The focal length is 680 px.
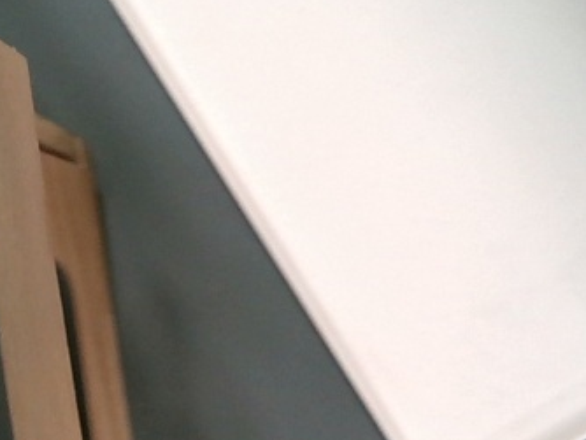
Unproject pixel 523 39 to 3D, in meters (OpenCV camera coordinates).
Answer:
(0.124, -0.096, 0.379)

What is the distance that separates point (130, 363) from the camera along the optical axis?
0.394m

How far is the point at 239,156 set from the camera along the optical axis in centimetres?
39.4

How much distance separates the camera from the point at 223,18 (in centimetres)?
40.4

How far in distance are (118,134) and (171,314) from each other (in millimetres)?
112

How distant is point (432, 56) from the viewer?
38.5 centimetres

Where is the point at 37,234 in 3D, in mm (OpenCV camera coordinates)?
(-90, 5, 236)

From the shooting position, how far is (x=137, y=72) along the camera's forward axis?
1.345 feet

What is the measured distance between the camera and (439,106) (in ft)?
1.253

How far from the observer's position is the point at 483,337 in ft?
1.201

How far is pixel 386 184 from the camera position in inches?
15.02

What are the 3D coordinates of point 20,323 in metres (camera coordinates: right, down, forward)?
(-0.087, 0.033, 0.209)

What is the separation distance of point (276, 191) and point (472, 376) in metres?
0.150

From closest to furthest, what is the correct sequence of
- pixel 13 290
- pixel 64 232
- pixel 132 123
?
pixel 13 290
pixel 64 232
pixel 132 123

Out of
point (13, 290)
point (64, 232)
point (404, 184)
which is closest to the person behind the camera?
point (13, 290)

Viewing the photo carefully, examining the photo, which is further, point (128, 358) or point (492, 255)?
point (128, 358)

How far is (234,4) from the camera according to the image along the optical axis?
40.3 centimetres

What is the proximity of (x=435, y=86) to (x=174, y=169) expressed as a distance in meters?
0.155

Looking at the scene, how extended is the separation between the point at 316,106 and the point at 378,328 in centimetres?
13.0

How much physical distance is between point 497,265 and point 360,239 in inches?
2.97

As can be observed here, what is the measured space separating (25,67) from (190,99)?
149 mm

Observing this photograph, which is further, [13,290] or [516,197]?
[516,197]

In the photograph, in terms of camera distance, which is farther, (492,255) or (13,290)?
(492,255)
